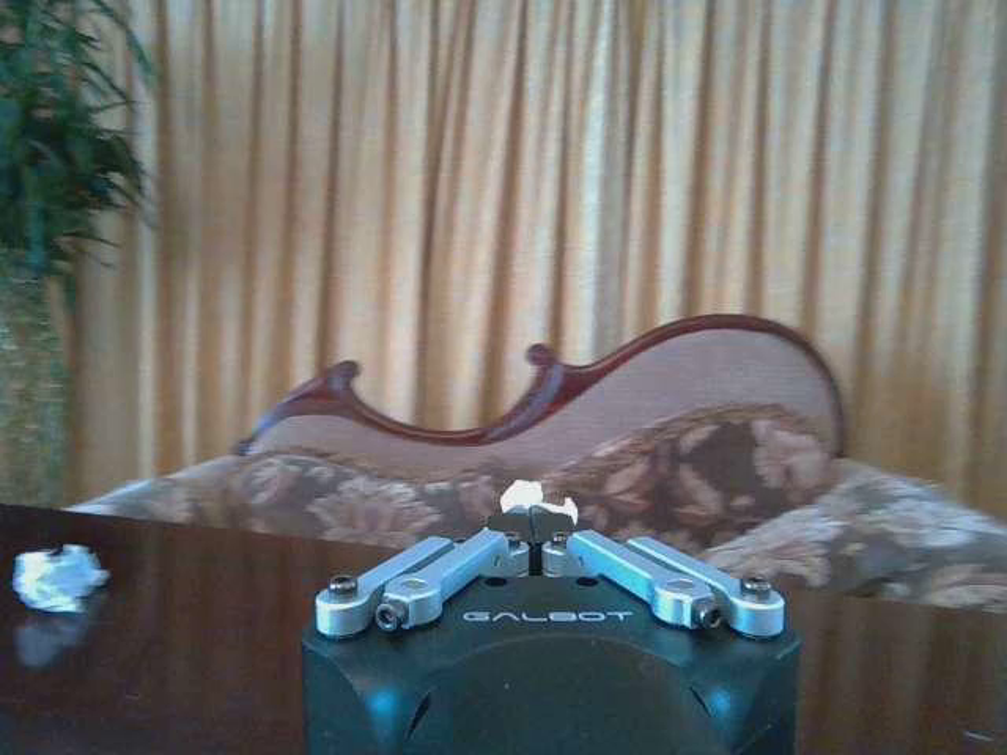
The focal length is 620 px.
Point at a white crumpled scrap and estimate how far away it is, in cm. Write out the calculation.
Pixel: (55, 578)
Opposite edges: (60, 548), (60, 614)
Size in the image = 614 − 548 = 66 px
Real size ≈ 4.4 cm
Depth = focal length × real size / size in the image = 620 × 4.4 / 66 = 41.3 cm
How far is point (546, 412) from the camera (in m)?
1.724
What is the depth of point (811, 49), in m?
2.069
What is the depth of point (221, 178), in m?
2.368
